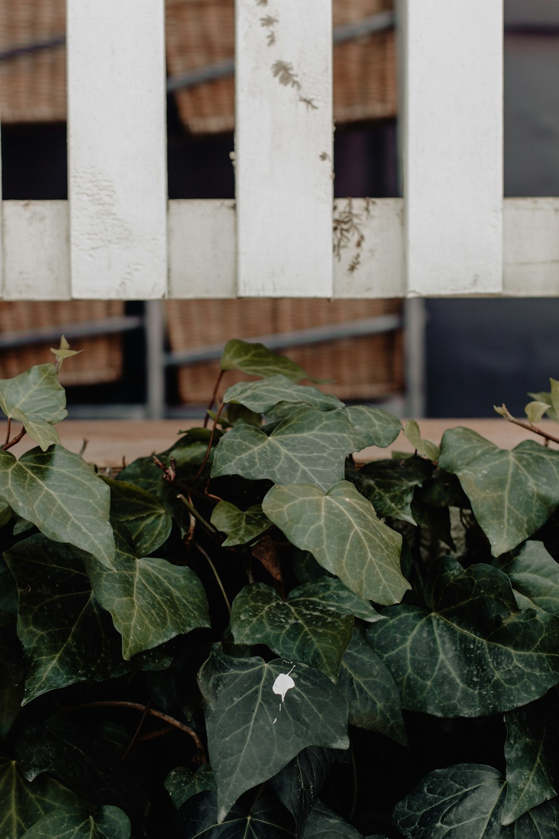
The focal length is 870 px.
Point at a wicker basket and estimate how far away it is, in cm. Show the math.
Location: (283, 315)
Edges: (169, 331), (402, 354)
Size in pixels = sqrt((402 - 169)^2 + (354 - 331)^2) = 234 px
Physical size: about 42.0 cm
Distance = focal length * physical size / size in pixels = 870 * 42.0 / 234 = 156.2 cm
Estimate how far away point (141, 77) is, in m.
0.68
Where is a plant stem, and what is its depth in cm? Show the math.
Location: (150, 711)
Edges: (61, 708), (200, 740)
Size in pixels = sqrt((200 - 61)^2 + (740 - 708)^2) = 143 px
Physical size: about 9.5 cm
Distance = focal length * physical size / size in pixels = 870 * 9.5 / 143 = 57.8 cm
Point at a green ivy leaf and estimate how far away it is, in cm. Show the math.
Location: (264, 720)
Edges: (208, 752), (329, 681)
Size in pixels = sqrt((329 - 208)^2 + (752 - 681)^2) = 140 px
Physical size: about 7.9 cm
Distance = focal length * physical size / size in pixels = 870 * 7.9 / 140 = 49.1 cm
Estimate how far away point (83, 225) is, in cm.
68.6
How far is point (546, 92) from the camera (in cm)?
150.5
